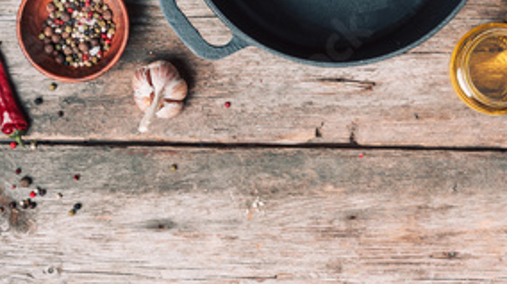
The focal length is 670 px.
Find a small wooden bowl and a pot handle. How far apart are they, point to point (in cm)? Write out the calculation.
Small wooden bowl: at (40, 16), depth ≈ 49.4 cm
Pot handle: at (186, 24), depth ≈ 45.2 cm
Difference in the image plane ≈ 11.5 cm
Depth difference = 49.4 − 45.2 = 4.2 cm
Straight-line distance = √(difference in the image plane² + depth difference²) = √(11.5² + 4.2²) = 12.2 cm
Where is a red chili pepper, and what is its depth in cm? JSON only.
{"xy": [6, 99], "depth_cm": 49.7}
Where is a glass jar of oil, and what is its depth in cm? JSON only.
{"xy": [495, 68], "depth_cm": 49.7}
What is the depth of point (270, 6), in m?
0.493
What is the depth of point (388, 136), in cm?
51.2
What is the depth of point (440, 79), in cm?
50.6
